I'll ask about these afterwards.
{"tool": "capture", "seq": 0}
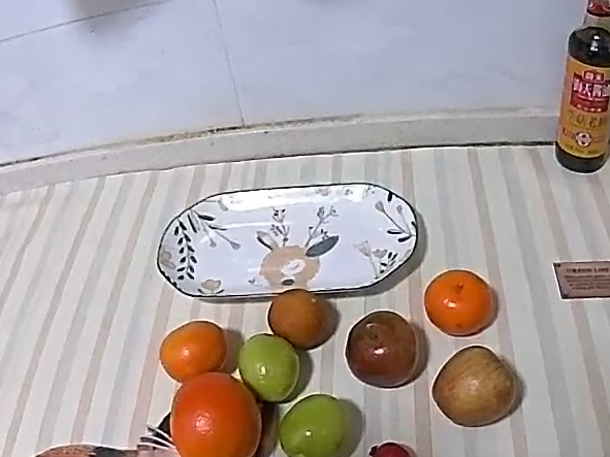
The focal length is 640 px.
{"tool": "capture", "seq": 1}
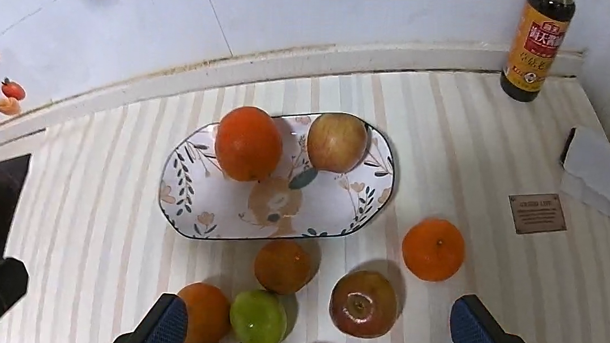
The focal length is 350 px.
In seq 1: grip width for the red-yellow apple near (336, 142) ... 6 centimeters
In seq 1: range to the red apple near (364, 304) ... 29 centimeters
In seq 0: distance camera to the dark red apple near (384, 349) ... 55 centimeters
